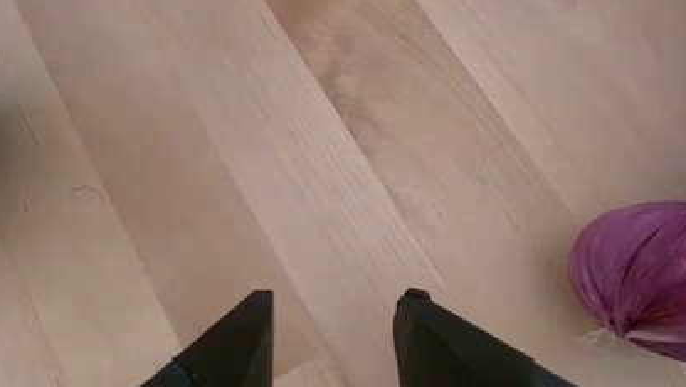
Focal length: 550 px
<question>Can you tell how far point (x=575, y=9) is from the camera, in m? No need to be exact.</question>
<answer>Depth: 0.21 m.</answer>
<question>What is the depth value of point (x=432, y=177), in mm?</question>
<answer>Approximately 198 mm.</answer>
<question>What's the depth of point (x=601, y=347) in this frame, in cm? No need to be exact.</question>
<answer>18 cm, roughly.</answer>
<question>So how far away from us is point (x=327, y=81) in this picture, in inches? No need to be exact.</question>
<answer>The depth is 8 in.</answer>
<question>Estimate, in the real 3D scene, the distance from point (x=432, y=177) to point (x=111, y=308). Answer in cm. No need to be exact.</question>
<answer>Around 13 cm, point to point.</answer>
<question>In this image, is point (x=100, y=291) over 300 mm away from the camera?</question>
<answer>No.</answer>
